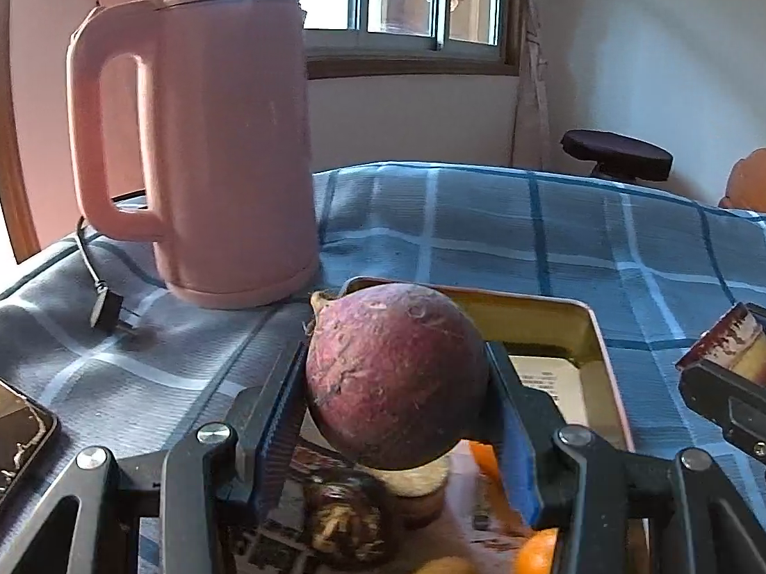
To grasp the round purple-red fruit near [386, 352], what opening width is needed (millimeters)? 43
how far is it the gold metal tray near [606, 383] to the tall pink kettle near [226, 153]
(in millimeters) 263
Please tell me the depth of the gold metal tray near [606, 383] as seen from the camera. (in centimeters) 18
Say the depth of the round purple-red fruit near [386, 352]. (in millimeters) 88
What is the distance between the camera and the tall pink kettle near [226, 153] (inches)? 10
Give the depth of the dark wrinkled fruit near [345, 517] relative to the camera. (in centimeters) 12
